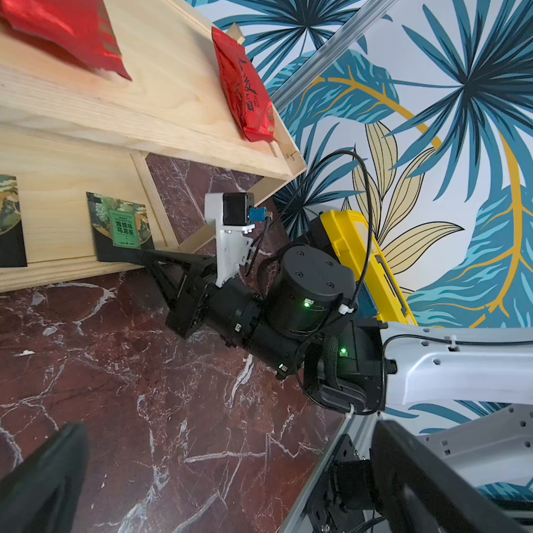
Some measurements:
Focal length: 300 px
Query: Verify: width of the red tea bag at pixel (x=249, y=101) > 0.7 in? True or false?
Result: True.
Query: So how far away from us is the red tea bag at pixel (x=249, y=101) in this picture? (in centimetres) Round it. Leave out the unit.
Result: 27
